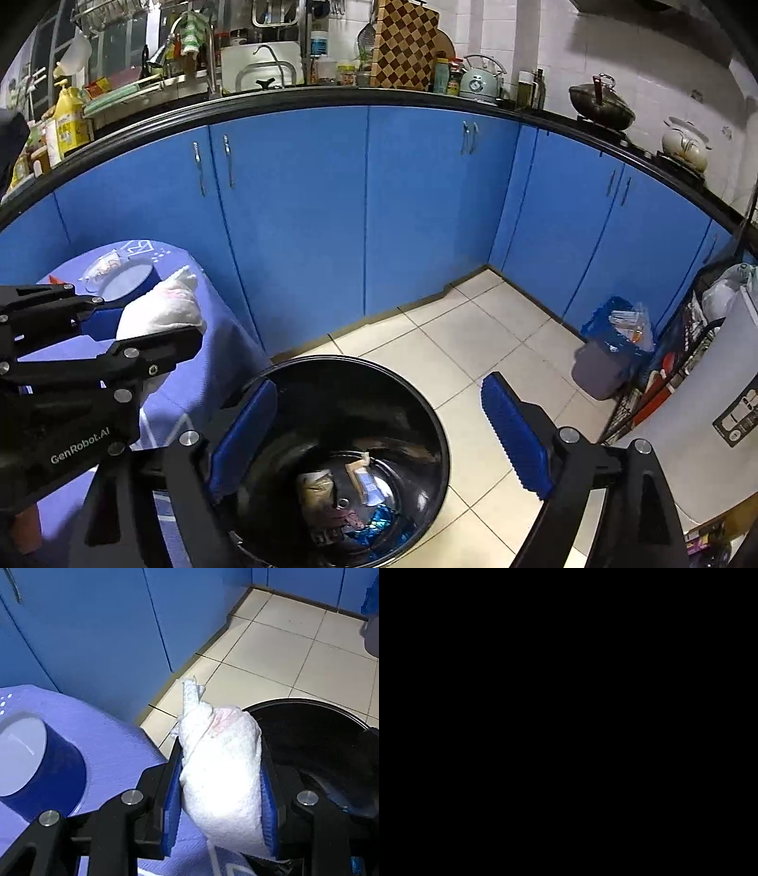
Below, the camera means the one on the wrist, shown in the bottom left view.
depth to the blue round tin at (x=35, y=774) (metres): 0.155
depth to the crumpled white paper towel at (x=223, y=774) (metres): 0.093
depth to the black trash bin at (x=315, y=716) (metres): 0.294
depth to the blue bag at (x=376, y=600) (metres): 0.797
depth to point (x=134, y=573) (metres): 0.634
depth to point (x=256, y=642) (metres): 1.106
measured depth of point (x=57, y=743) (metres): 0.181
